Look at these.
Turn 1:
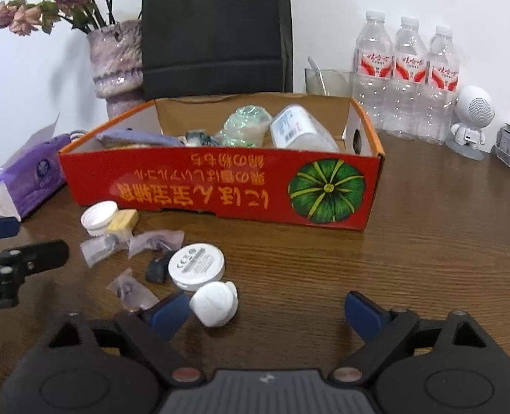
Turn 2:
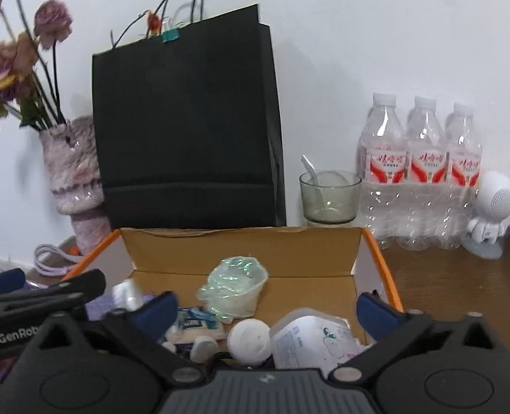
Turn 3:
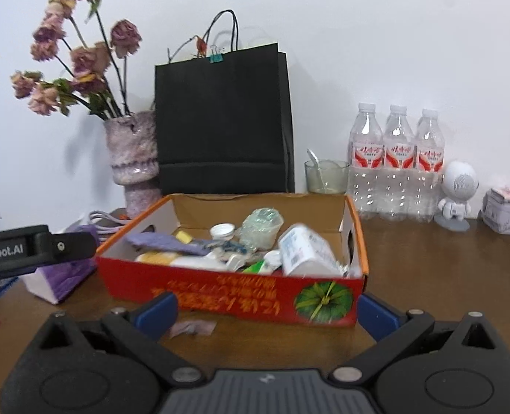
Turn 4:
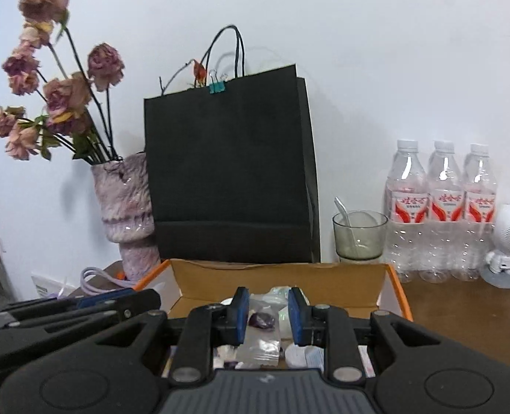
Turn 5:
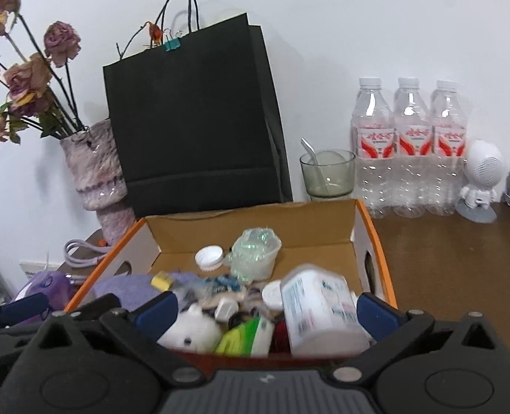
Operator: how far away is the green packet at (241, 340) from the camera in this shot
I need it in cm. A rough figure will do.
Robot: 20
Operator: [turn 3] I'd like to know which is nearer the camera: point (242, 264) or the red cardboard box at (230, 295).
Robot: red cardboard box at (230, 295)
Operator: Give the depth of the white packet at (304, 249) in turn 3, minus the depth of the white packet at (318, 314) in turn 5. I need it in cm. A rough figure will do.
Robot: 9
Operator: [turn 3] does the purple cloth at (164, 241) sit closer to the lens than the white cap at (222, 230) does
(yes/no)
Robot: yes
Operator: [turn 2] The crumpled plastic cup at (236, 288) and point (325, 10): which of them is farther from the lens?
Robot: point (325, 10)
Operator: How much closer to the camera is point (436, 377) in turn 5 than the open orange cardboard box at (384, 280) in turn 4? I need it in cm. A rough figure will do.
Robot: 28
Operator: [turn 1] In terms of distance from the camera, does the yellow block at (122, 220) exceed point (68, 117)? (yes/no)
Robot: no
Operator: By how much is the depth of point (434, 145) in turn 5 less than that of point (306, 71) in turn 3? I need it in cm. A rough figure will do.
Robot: 14
